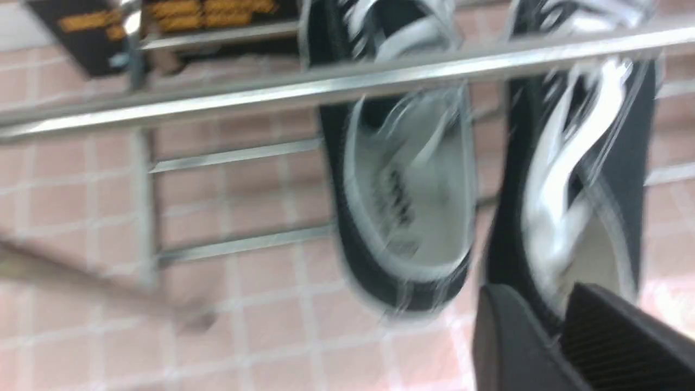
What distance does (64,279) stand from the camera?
182 mm

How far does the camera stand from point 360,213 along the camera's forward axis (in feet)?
0.822

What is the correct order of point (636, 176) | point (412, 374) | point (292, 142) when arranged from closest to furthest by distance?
point (636, 176), point (412, 374), point (292, 142)

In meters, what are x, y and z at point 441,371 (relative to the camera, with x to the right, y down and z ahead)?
(0.059, 0.110, 0.317)

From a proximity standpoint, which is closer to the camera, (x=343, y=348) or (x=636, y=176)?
(x=636, y=176)

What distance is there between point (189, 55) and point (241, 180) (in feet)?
0.398

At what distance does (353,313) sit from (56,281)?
7.67 inches

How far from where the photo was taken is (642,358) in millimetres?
89

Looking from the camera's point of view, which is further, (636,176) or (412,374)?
(412,374)

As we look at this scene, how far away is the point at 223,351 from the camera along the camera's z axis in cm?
32.5

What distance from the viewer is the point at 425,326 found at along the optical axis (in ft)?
1.076

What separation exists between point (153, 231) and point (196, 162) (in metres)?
0.061

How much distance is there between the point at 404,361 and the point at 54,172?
0.300 meters

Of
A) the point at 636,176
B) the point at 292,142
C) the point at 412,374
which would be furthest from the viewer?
the point at 292,142

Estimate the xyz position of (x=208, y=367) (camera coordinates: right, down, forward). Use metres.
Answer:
(-0.093, 0.109, 0.322)

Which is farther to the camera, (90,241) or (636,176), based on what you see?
(90,241)

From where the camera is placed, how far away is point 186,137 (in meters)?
0.390

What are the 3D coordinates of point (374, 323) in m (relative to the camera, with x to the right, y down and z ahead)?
(0.016, 0.082, 0.330)

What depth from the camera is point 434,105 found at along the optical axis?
9.77 inches

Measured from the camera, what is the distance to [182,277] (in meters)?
0.345

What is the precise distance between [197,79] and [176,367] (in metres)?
0.230

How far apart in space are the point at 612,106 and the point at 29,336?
0.380m

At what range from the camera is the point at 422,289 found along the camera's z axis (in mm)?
241
